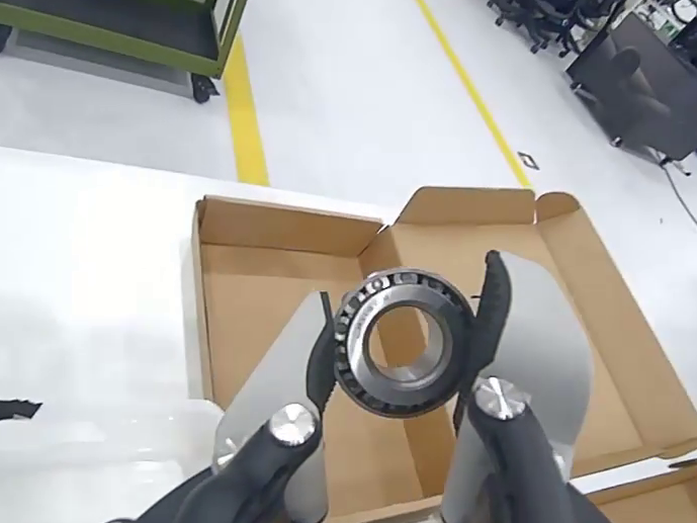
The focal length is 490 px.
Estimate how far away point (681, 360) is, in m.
2.132
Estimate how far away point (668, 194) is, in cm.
319.2
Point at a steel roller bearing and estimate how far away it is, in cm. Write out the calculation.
Location: (411, 390)
Edge pixels: (389, 415), (411, 268)
Span in the image = √((411 − 389)² + (415 − 268)²) = 149 px
Actual span ≈ 3.7 cm
Depth = focal length × actual span ÷ span in the image = 490 × 3.7 ÷ 149 = 12.2 cm
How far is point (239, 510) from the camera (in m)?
0.074
